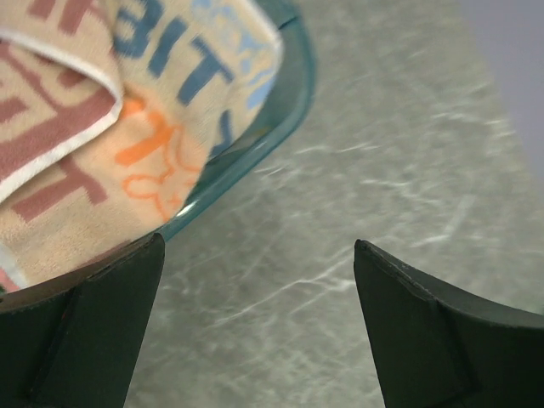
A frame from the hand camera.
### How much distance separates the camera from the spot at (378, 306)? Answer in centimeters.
11.6 centimeters or so.

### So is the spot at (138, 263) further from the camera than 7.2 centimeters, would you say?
Yep

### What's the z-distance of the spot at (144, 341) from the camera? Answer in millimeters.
302 millimeters or so.

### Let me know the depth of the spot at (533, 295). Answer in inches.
About 23.8 inches from the camera.

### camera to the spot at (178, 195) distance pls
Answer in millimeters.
Looks like 212 millimeters.

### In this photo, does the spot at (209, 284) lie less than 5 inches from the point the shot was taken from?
Nope

